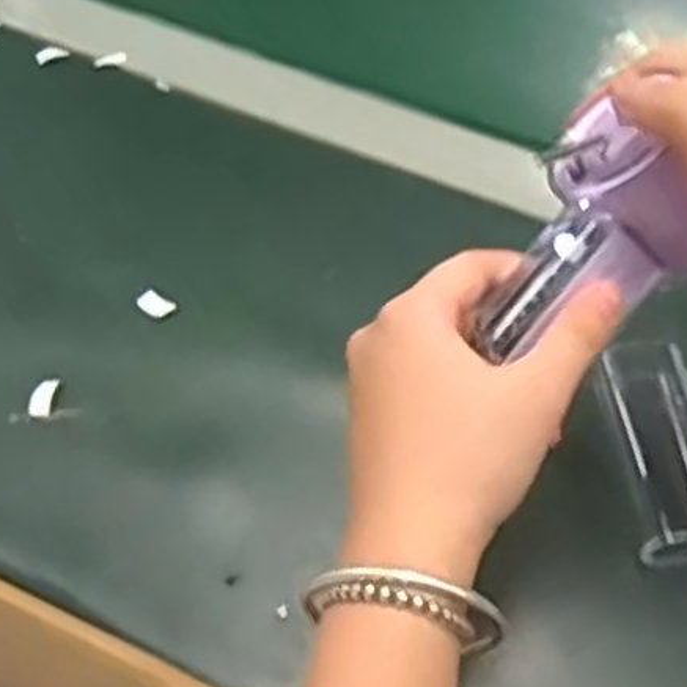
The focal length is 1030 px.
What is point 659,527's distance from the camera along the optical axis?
0.45 metres

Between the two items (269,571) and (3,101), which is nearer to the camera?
(269,571)

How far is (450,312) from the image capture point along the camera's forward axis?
0.35m

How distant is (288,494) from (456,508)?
0.16 metres

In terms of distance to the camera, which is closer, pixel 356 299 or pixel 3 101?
pixel 356 299

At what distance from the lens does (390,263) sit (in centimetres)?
54.5

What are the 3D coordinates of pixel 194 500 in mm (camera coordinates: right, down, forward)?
(-68, 72, 473)

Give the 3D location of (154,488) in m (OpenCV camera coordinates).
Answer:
(-0.087, 0.067, 0.478)

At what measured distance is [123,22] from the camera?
0.67 metres

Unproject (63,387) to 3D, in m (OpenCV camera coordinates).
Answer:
(-0.138, 0.022, 0.507)

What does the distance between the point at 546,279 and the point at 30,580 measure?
262mm

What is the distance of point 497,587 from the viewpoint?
1.499ft

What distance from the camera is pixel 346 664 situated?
0.984 ft

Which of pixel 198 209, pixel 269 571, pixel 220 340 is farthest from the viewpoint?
pixel 198 209

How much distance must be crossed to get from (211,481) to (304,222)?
0.17m

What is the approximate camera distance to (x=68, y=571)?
0.46m

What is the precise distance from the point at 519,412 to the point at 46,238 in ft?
1.07

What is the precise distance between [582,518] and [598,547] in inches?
0.60

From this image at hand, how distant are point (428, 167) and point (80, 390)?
0.765ft

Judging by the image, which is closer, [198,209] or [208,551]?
[208,551]

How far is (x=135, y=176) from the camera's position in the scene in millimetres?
597

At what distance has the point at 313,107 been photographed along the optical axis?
2.070 feet

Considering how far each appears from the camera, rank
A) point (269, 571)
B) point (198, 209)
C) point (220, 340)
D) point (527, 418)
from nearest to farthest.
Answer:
point (527, 418) → point (269, 571) → point (220, 340) → point (198, 209)
